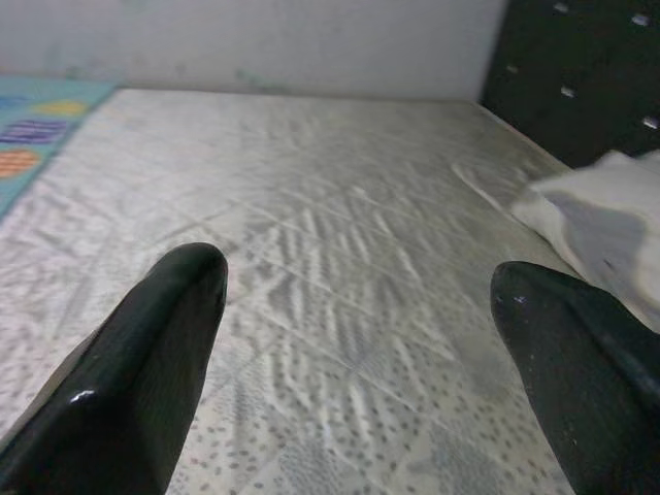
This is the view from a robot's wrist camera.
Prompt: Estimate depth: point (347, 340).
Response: 0.548 meters

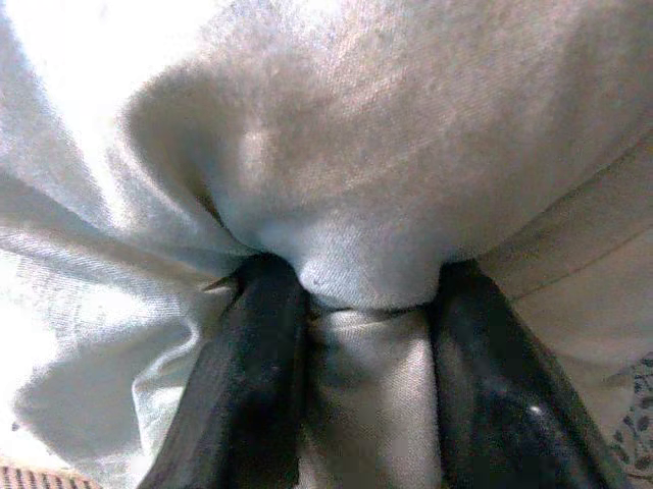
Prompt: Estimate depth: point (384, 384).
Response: 0.072 meters

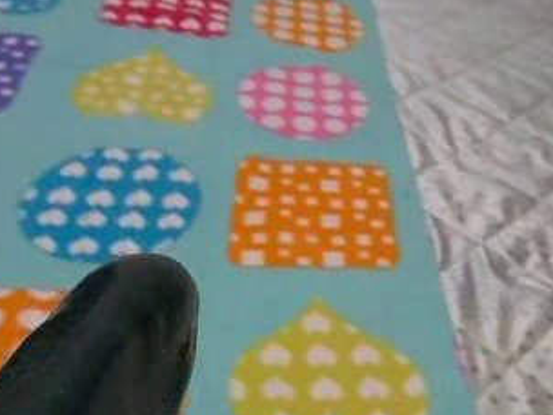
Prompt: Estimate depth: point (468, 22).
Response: 0.922 meters

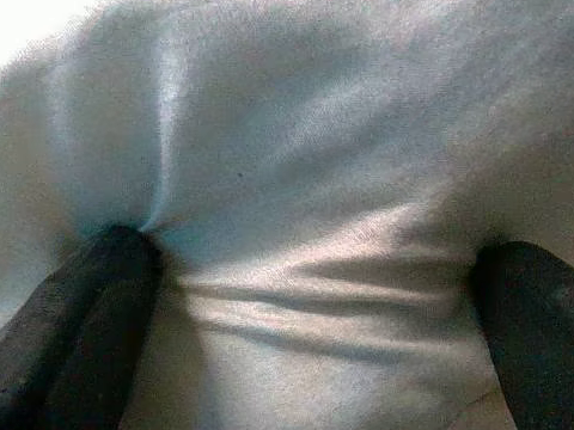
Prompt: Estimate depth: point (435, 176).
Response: 0.078 meters

